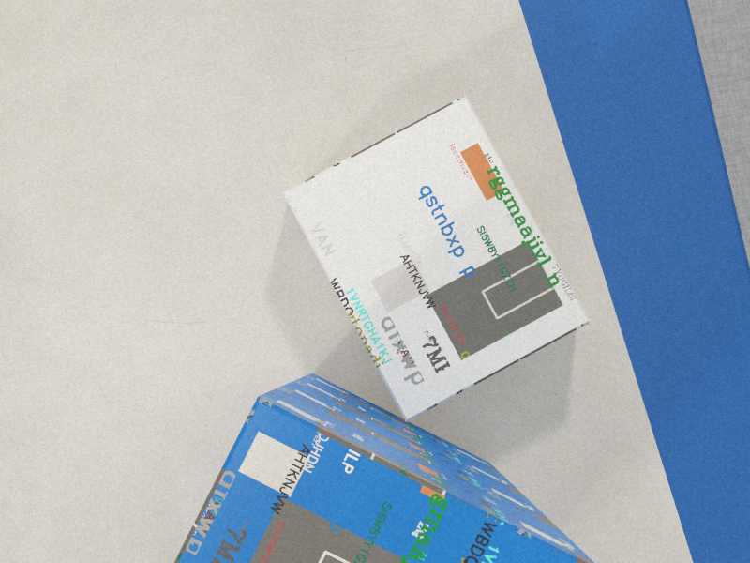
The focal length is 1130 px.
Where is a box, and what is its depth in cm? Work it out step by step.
Location: (436, 258)
Edges: (374, 143), (498, 372)
Size in pixels = sqrt((498 - 374)^2 + (372 - 143)^2) = 260 px
Real size ≈ 8.7 cm
Distance = focal length * real size / size in pixels = 1130 * 8.7 / 260 = 37.8 cm
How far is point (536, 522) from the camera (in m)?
0.240
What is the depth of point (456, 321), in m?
0.378
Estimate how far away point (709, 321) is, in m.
0.405
